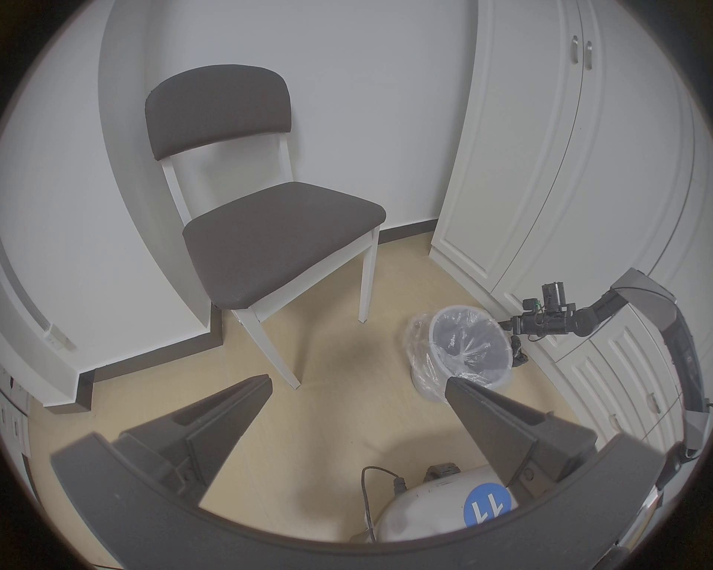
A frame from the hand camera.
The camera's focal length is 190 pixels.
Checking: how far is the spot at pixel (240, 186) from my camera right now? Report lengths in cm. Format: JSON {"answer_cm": 56.6}
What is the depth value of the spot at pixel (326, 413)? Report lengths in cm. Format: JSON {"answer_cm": 49.2}
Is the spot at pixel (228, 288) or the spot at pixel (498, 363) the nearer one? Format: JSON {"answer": "spot at pixel (228, 288)"}
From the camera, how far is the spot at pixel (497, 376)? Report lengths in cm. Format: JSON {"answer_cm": 35.1}
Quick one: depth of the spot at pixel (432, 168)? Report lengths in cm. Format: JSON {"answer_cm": 89.6}
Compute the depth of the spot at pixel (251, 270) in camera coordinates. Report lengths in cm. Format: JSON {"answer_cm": 25.4}
